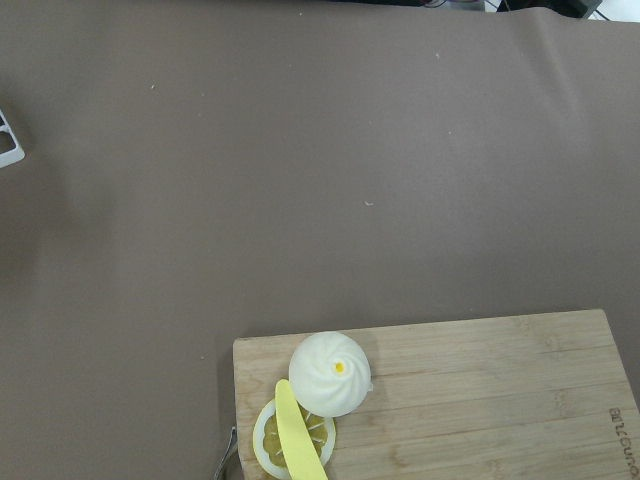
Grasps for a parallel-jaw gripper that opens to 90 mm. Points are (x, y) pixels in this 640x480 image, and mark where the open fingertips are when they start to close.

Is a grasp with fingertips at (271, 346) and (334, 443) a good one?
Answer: No

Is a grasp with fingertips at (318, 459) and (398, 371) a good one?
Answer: No

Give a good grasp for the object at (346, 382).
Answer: [[296, 329], [359, 424]]

